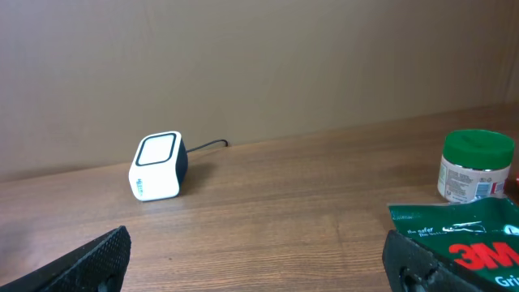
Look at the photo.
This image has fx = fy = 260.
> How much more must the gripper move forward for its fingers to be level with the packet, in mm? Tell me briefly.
Around 155 mm forward.
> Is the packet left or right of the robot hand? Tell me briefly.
Right!
